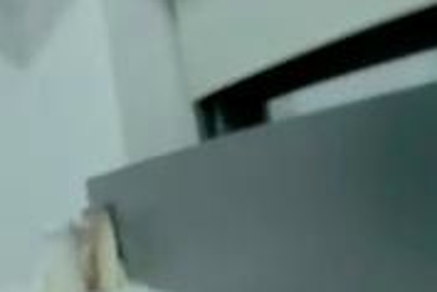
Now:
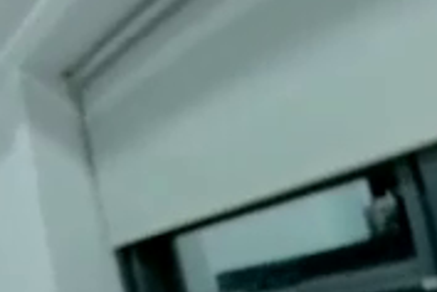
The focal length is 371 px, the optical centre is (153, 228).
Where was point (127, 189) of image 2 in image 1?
[206, 31]
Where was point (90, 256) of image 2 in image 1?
[166, 107]
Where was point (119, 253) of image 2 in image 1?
[199, 106]
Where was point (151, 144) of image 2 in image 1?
out of view
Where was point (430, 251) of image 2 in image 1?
out of view
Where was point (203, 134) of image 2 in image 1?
out of view
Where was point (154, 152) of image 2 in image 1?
out of view
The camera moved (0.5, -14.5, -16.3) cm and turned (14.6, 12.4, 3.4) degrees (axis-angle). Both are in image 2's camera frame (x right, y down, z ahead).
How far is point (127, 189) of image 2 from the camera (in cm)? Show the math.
Same point in image 1: (206, 31)
Lens distortion: too large to triangulate
Estimated depth ≈ 111.0 cm
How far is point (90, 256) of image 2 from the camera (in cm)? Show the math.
Same point in image 1: (166, 107)
Lens distortion: small
Without the rotation = (166, 107) rotated by (-14.6, -12.4, -3.4) degrees = (82, 206)
Shift in y = 206 - 256 = -50 px
Pixels from centre = 206 - 228 = -22 px
Depth = (focal length · move down - pixels from centre · move ahead) / shift = (371 · (-14.5) - (-22) · (-16.3)) / (-50) = (-5379.5 - 358.6) / (-50) = -5738.1 / (-50) = 114.8 cm
